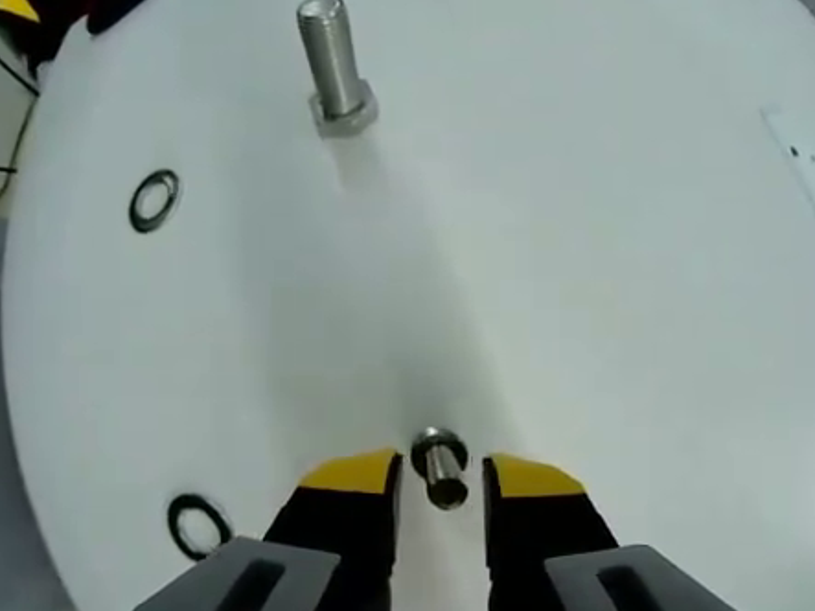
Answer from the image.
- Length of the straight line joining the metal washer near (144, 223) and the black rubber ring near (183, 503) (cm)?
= 13.7
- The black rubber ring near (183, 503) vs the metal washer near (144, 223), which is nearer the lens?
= black rubber ring
